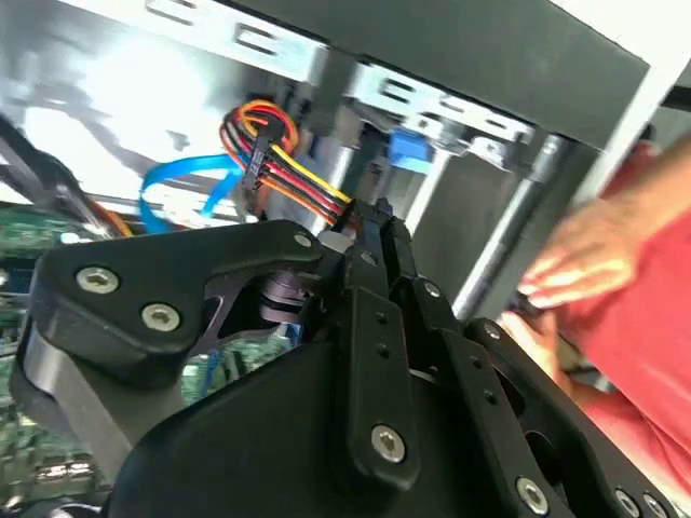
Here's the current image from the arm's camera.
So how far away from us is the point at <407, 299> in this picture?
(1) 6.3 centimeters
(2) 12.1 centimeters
(2)
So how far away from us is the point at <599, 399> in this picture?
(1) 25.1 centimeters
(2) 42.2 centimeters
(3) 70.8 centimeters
(3)
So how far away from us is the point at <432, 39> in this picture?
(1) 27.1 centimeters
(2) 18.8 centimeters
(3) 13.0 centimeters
(3)
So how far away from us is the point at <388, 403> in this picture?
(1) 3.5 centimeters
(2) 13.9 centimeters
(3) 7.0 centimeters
(3)
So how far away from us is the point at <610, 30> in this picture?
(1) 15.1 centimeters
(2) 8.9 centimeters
(1)
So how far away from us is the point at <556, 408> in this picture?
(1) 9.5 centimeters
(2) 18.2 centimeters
(1)
